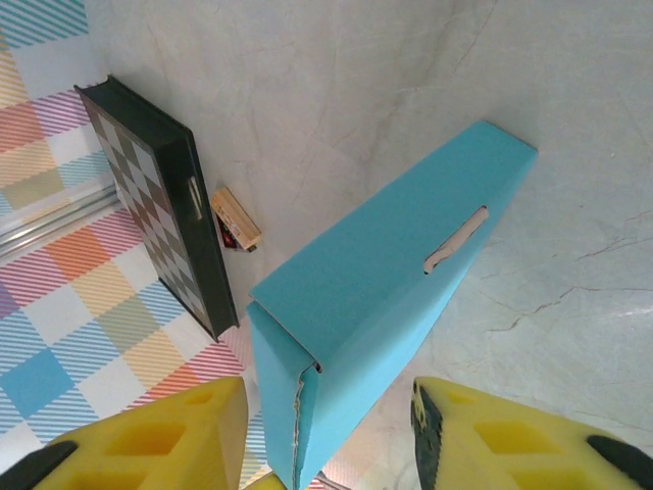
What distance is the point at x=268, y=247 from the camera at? 40.3 cm from the camera.
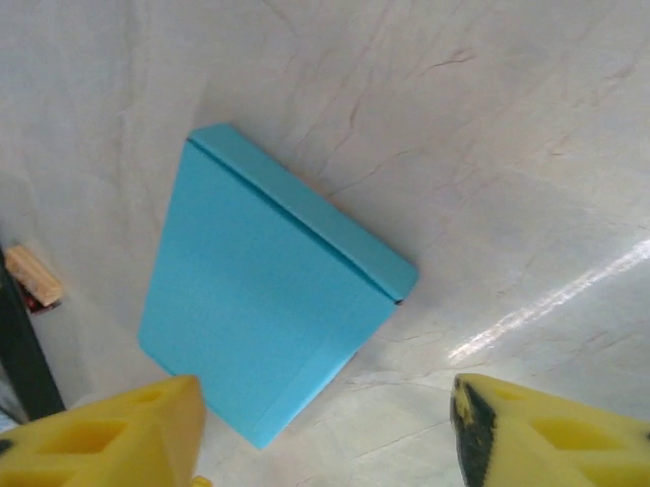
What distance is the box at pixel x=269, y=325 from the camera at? 22.1 cm from the camera.
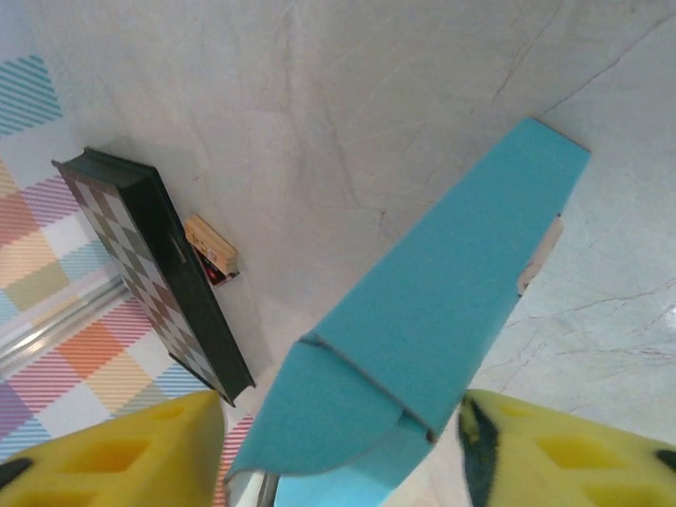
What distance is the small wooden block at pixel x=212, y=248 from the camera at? 39.2 cm from the camera.
